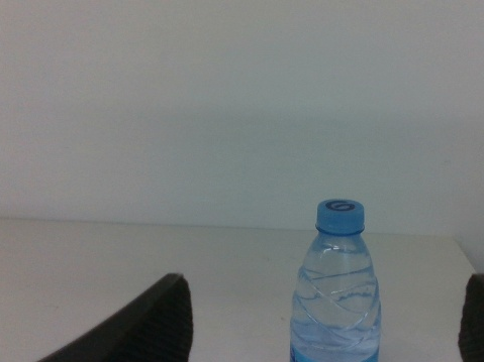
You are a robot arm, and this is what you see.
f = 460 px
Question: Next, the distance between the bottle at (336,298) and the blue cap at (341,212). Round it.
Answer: 6 cm

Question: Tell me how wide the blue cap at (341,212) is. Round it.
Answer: 3 cm

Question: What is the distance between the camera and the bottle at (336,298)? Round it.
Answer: 30 cm

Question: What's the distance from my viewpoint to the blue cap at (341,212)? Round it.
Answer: 30 cm

